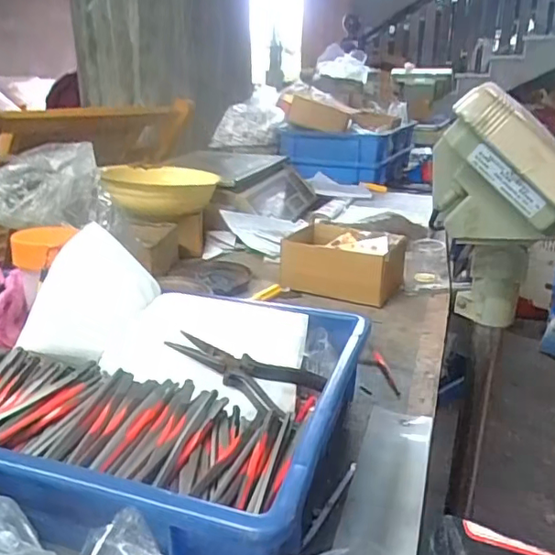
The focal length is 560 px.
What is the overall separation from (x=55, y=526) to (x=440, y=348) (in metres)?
0.427

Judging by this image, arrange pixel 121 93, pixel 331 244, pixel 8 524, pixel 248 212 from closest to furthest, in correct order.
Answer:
pixel 8 524
pixel 331 244
pixel 248 212
pixel 121 93

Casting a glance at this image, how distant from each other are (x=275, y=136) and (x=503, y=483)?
999 millimetres

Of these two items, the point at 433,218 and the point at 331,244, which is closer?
the point at 433,218

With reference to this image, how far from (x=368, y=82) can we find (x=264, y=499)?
1697mm

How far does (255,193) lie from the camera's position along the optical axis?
104.6 centimetres

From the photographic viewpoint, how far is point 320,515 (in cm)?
39.0

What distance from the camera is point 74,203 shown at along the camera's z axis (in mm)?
734

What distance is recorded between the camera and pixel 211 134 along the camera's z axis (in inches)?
55.41

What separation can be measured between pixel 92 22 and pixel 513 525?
145.8 cm

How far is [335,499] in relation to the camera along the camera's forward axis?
40.1cm

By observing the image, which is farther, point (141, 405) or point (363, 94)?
point (363, 94)

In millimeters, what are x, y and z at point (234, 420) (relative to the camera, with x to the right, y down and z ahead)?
(-31, 104, 403)

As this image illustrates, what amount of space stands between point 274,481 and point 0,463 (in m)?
0.164

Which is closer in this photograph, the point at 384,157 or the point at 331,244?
the point at 331,244

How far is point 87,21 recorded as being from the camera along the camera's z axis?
50.55 inches

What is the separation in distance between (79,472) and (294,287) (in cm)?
50.1

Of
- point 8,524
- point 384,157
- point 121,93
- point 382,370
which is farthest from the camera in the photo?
point 384,157

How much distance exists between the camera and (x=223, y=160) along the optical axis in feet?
4.238

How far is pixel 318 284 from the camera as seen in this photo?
77.6cm

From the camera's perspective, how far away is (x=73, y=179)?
2.344 feet

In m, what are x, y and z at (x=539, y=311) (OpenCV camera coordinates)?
(1.007, 0.132, 2.143)

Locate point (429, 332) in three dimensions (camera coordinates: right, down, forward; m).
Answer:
(0.178, 0.065, 0.657)
